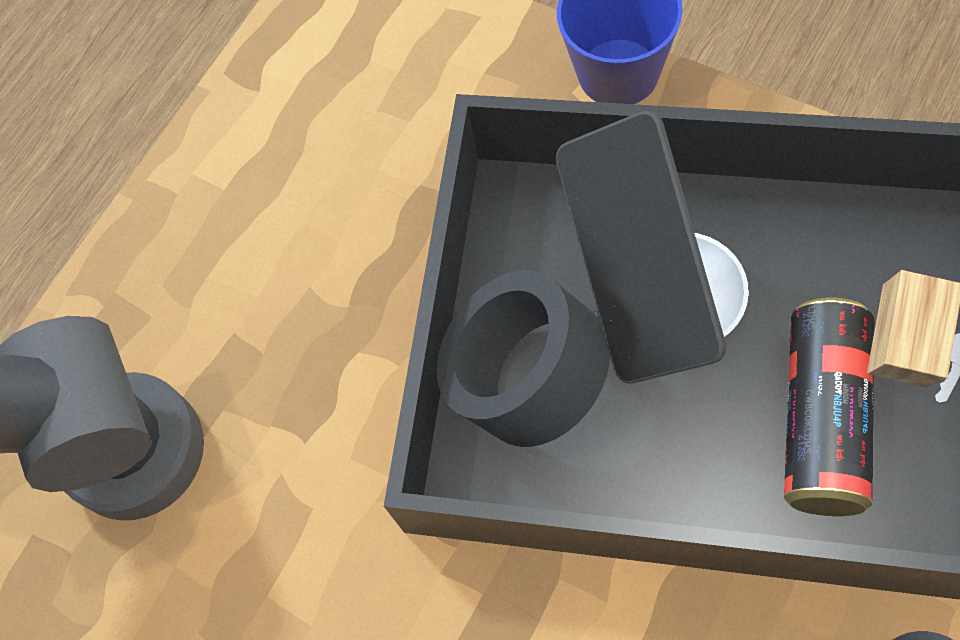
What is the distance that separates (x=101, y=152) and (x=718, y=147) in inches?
58.63

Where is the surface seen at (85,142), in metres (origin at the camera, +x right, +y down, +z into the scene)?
(-0.709, -0.319, 2.025)

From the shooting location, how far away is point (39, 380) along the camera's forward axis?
65.9 centimetres

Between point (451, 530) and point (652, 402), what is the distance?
0.538 ft

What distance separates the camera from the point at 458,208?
79.7cm

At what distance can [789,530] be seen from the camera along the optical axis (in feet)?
2.389

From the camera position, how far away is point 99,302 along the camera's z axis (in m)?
0.853

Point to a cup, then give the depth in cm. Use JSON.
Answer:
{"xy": [618, 40], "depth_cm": 89.0}

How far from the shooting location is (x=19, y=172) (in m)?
2.015

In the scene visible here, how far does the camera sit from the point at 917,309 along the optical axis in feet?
2.253

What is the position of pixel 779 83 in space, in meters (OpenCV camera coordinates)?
(0.510, -0.403, 1.917)

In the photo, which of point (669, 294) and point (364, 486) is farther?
point (364, 486)

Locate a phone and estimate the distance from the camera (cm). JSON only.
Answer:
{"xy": [640, 249], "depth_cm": 70.4}

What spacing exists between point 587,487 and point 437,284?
16.9 centimetres

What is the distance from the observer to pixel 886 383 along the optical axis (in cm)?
75.9

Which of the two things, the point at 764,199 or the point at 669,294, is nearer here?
the point at 669,294

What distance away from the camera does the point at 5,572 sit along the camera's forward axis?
77.7cm

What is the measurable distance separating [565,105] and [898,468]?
0.331m
